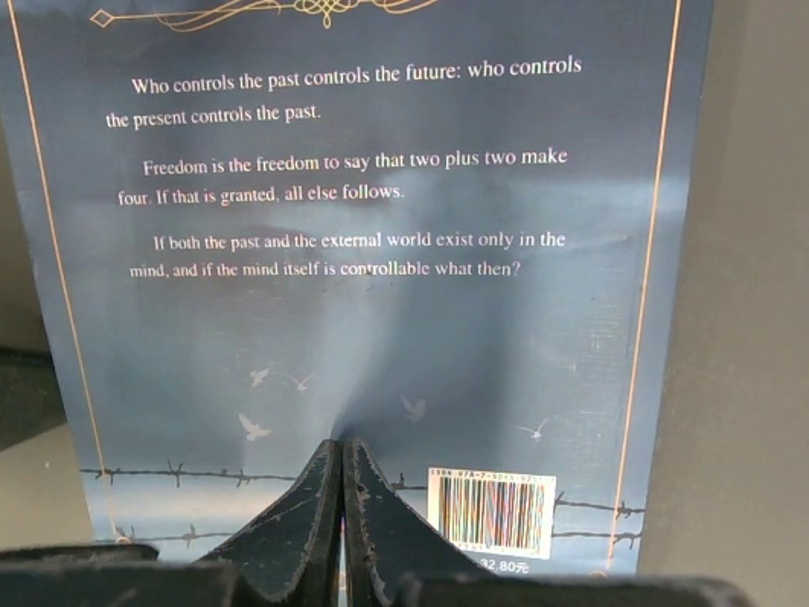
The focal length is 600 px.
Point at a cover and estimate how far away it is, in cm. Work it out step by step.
Location: (383, 221)
Edges: (38, 287), (674, 287)
Span in the image = 674 − 38 = 636 px
Real span ≈ 14.4 cm
Depth = focal length × real span / span in the image = 600 × 14.4 / 636 = 13.6 cm
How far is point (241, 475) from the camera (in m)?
0.155
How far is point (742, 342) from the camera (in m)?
0.137
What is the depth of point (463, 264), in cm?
12.9
